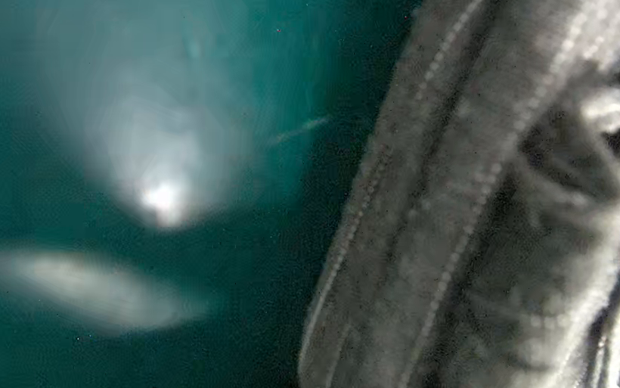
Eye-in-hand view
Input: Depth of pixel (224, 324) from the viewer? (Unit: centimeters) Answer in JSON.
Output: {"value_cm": 6.8}
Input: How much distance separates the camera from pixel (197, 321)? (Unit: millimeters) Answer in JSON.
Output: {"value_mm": 64}
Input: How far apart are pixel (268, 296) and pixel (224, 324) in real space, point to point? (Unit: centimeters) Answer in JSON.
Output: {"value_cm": 0.7}
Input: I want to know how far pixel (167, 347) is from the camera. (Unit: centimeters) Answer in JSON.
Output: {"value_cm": 6.3}
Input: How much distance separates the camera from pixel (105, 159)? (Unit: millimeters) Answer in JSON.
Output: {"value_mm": 45}
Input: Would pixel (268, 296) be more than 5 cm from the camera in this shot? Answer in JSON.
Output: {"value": true}
